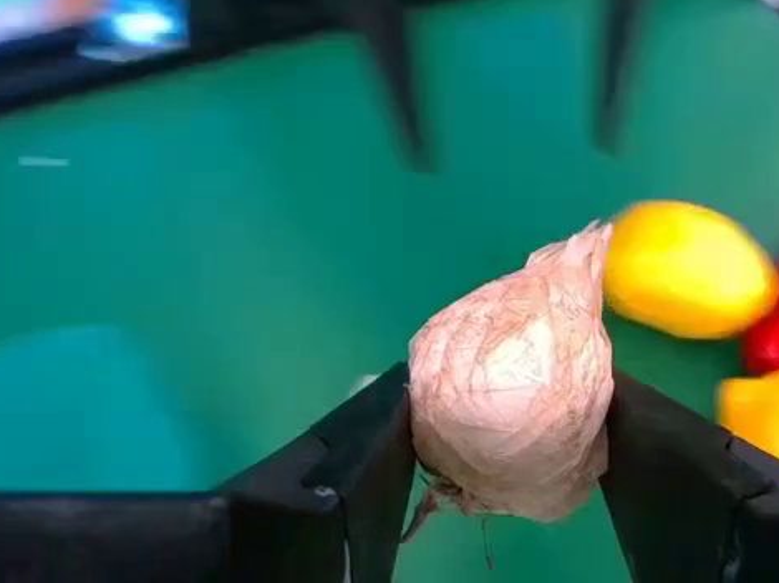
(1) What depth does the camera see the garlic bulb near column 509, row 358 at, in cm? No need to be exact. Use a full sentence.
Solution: The camera is separated from the garlic bulb near column 509, row 358 by 9 centimetres.
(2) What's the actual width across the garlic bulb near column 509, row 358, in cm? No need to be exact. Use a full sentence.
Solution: The span of the garlic bulb near column 509, row 358 from edge to edge is 3 centimetres.
